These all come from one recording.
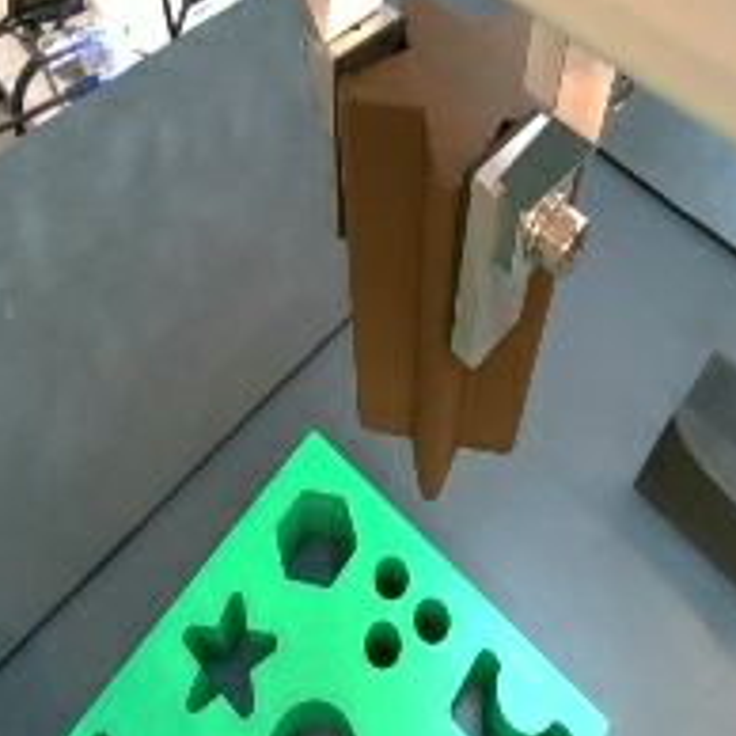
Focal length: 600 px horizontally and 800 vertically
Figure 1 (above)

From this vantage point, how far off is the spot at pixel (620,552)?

approx. 42.1 centimeters

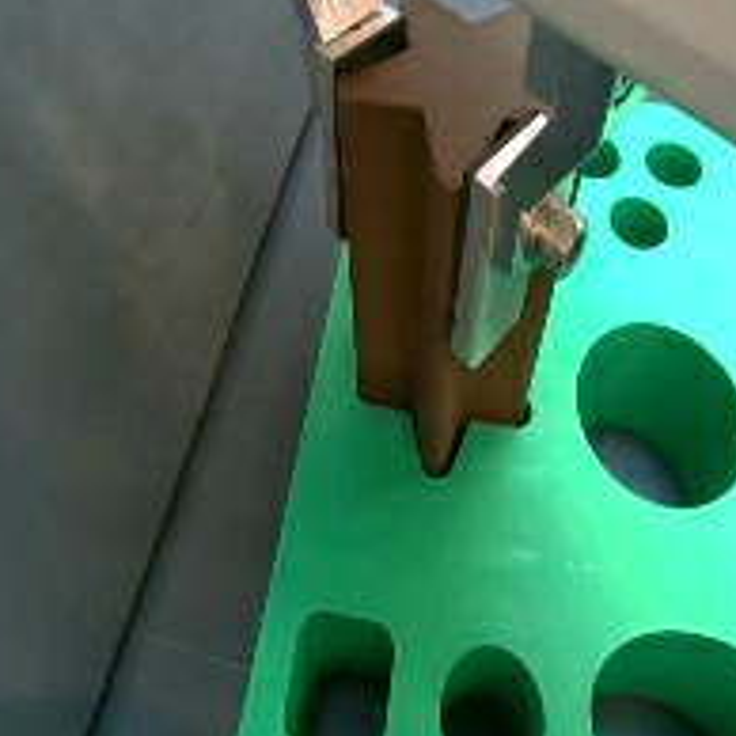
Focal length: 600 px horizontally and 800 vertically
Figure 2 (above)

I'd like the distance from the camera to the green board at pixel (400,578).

approx. 16.0 centimeters

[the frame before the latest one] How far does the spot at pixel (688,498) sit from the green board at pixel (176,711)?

approx. 34.8 centimeters

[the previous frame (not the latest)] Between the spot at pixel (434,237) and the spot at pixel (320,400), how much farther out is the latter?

approx. 35.8 centimeters

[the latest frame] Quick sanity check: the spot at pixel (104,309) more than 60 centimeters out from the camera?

no

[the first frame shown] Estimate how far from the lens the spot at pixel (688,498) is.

approx. 40.6 centimeters

